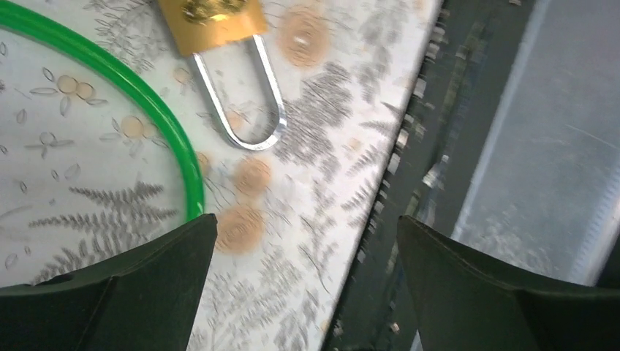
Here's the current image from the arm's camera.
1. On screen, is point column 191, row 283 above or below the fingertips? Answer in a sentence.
Point column 191, row 283 appears below the fingertips in the picture.
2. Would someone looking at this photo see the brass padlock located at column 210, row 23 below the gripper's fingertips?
No.
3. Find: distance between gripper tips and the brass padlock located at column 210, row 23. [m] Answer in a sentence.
The straight-line distance between the gripper tips and the brass padlock located at column 210, row 23 is 0.125 m.
